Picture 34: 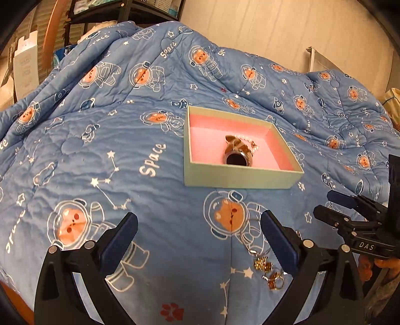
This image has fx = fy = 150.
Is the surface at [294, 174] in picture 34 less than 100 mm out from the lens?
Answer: no
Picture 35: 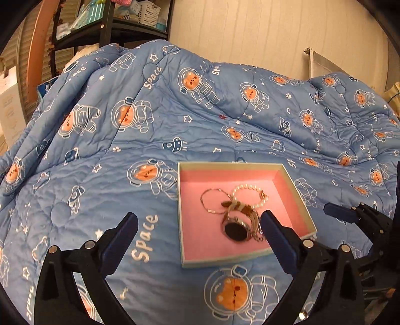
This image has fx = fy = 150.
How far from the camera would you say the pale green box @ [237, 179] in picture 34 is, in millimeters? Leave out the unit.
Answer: 211
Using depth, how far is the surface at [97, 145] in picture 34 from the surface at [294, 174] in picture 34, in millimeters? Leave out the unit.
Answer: 334
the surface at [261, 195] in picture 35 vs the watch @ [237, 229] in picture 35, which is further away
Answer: surface at [261, 195] in picture 35
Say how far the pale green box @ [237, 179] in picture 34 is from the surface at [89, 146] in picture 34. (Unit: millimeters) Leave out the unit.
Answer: 248
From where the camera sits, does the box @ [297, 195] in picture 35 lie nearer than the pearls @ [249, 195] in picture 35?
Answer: yes
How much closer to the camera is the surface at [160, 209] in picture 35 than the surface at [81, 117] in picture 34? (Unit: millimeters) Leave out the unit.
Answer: 36
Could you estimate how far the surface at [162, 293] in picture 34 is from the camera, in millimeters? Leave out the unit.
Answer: 102
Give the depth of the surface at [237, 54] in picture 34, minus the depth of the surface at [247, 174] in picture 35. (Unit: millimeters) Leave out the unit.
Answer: 173
